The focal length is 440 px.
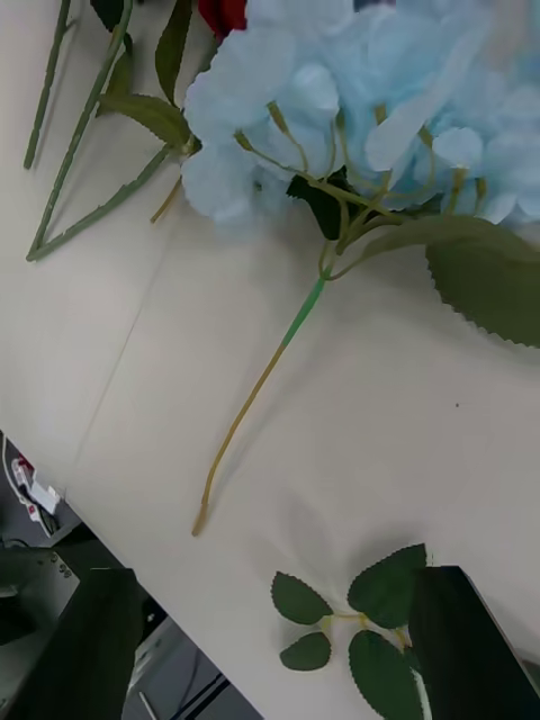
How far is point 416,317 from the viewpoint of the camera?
233 mm

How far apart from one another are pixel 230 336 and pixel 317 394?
6.9 centimetres

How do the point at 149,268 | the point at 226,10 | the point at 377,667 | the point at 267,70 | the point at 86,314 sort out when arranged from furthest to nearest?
the point at 86,314 > the point at 149,268 > the point at 377,667 > the point at 226,10 > the point at 267,70

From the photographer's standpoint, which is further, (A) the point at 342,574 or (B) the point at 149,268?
(B) the point at 149,268

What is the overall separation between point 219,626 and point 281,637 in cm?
4.8

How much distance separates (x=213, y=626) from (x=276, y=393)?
0.566ft

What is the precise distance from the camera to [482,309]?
21.1 centimetres

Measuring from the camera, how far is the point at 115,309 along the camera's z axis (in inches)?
13.07

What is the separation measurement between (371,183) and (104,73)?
0.750 feet

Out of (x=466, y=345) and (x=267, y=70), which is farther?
(x=466, y=345)

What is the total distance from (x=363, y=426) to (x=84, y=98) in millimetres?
320

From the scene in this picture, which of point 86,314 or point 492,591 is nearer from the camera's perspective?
point 492,591

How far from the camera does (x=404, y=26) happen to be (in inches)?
5.73

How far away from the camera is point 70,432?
362mm

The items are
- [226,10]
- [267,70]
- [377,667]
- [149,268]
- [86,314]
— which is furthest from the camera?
[86,314]

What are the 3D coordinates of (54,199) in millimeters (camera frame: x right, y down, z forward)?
(-167, -129, 349)

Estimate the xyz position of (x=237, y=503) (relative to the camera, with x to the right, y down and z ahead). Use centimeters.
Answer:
(-1.7, 9.3, 28.9)

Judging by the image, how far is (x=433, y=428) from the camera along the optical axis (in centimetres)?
23.1

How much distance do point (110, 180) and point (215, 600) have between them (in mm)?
311

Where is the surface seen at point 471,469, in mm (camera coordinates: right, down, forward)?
(105, 55, 224)

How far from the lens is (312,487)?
0.27m

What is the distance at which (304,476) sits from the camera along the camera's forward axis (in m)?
0.27

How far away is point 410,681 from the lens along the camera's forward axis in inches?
9.36
